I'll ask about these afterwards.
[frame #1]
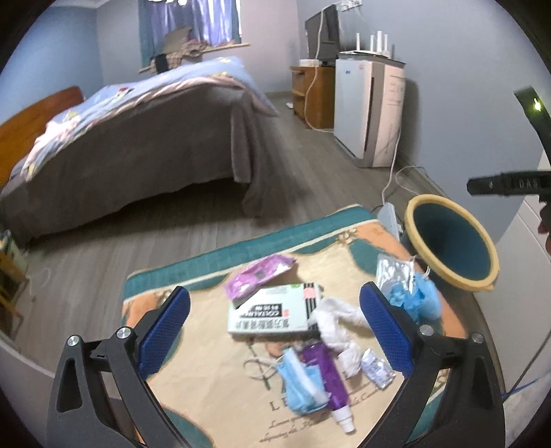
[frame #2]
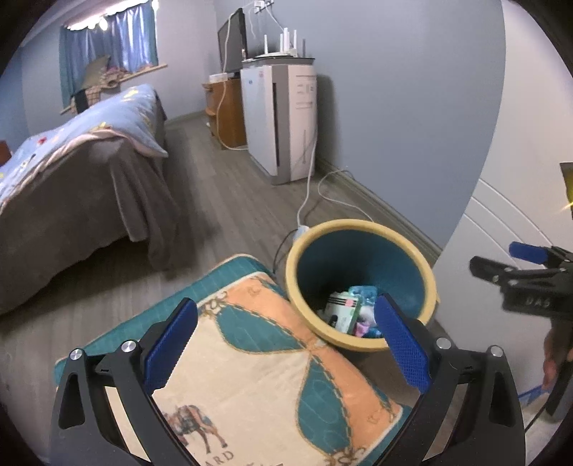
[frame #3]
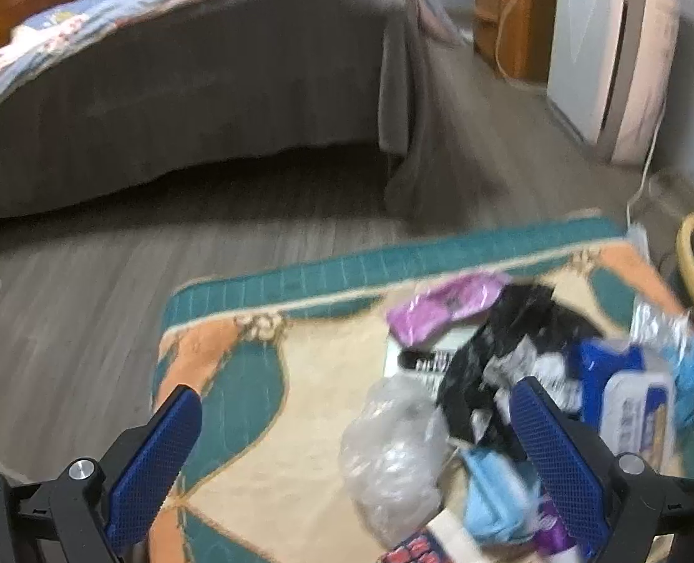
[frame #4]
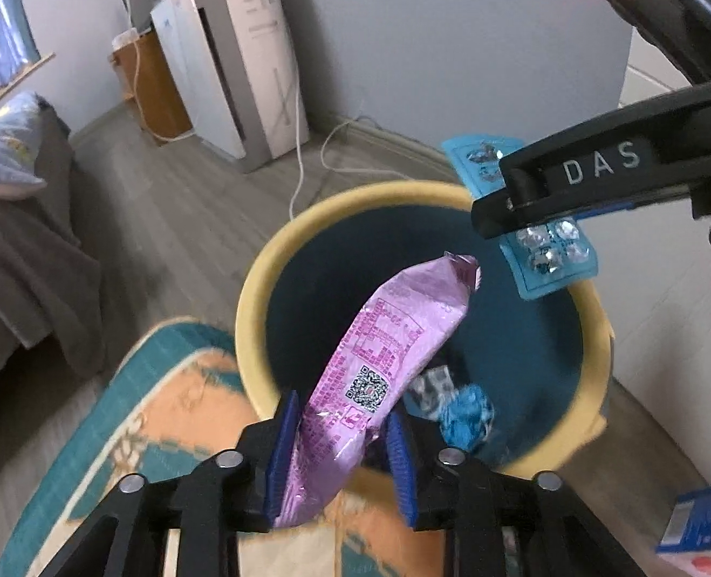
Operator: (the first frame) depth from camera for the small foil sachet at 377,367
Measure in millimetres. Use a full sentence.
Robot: Relative to the camera, the small foil sachet at 377,367 sits at a depth of 203 millimetres.
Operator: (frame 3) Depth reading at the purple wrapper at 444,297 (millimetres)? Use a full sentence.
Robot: The photo places the purple wrapper at 444,297 at a depth of 300 millimetres.
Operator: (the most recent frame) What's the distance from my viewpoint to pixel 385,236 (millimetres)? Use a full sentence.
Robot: From the look of it, pixel 385,236 is 304 millimetres from the camera.
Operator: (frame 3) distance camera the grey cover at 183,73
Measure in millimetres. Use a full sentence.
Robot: The camera's distance to the grey cover at 183,73 comes out to 633 millimetres.
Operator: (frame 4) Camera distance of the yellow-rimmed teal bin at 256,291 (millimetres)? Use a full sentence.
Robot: The distance between the lens and the yellow-rimmed teal bin at 256,291 is 216 millimetres.
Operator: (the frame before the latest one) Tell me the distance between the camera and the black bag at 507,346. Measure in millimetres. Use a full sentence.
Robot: The black bag at 507,346 appears at a camera distance of 230 millimetres.
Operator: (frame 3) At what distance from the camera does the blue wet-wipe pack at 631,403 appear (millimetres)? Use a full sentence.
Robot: From where the picture was taken, the blue wet-wipe pack at 631,403 is about 180 millimetres away.
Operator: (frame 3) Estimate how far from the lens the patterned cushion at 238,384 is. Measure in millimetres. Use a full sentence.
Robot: Seen from the camera, the patterned cushion at 238,384 lies at a depth of 297 millimetres.
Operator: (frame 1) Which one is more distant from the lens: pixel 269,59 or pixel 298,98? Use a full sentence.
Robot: When pixel 269,59 and pixel 298,98 are compared by camera distance, the farther is pixel 269,59.
